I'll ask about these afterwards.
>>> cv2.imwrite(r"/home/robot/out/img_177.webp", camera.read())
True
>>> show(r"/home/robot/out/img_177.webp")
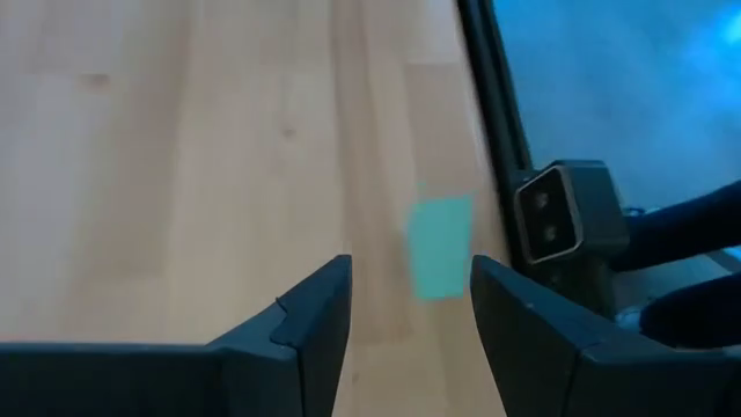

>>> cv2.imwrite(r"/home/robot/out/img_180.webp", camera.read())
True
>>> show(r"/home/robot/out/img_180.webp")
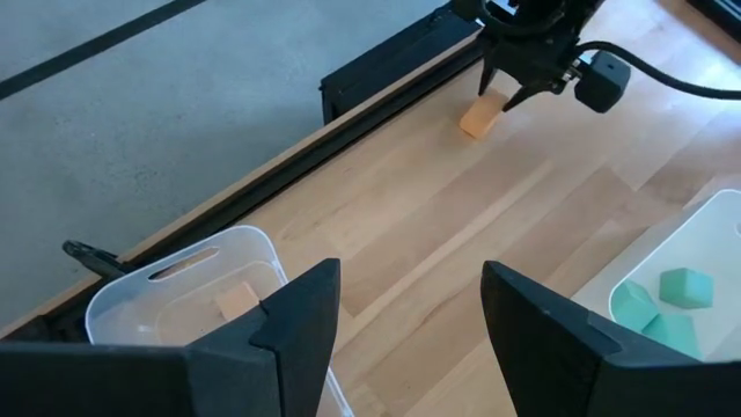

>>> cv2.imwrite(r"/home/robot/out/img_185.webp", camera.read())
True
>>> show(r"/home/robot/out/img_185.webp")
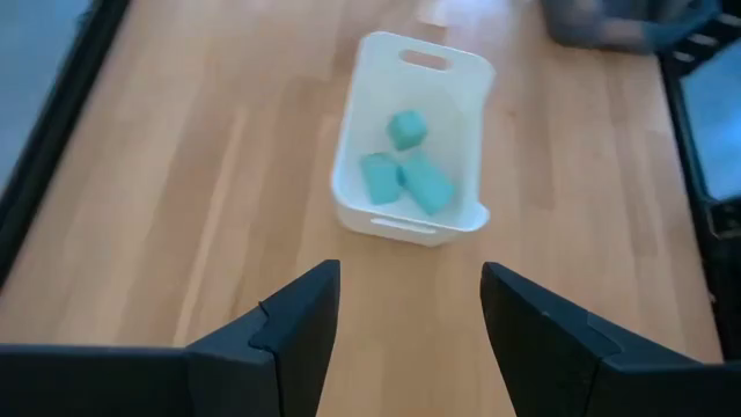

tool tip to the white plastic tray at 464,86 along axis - 0.357 m.
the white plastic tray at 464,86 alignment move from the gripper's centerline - Right 0.092 m / up 0.044 m.
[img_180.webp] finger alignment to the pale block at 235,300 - Left 0.135 m / down 0.134 m.
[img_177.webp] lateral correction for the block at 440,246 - Right.
